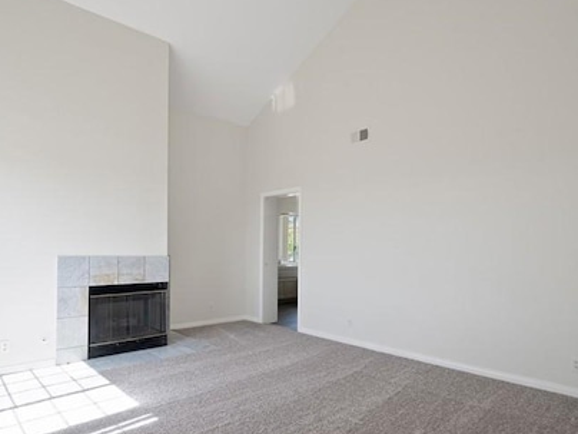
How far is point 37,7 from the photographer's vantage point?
3.99m

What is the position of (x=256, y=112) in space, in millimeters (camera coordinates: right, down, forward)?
(-589, -1747, 6836)

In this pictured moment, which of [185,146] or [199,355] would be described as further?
[185,146]

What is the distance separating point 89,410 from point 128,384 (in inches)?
23.2

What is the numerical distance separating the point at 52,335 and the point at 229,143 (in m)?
4.12

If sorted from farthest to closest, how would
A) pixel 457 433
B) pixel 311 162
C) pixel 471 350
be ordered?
1. pixel 311 162
2. pixel 471 350
3. pixel 457 433

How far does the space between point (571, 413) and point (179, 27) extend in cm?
553

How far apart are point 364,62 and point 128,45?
2.95 m

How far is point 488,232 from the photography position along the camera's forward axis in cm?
421

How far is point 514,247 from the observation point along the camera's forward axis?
4033mm

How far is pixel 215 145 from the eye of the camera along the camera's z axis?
21.5ft

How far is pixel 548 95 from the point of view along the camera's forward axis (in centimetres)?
392

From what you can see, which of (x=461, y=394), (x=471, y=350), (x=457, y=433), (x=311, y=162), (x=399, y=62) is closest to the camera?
(x=457, y=433)

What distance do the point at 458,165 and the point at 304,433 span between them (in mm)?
3222

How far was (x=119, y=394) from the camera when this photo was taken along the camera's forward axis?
3151 mm

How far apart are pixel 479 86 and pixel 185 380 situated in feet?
13.6

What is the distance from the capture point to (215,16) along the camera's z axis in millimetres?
4958

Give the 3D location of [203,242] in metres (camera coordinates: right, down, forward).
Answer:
(-1.41, 0.43, 6.27)

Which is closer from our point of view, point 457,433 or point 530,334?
point 457,433

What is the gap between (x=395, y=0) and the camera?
508cm

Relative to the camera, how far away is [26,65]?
12.7 feet

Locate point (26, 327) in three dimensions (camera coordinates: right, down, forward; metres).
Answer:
(-2.67, 1.12, 3.67)

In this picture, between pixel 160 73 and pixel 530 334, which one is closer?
pixel 530 334
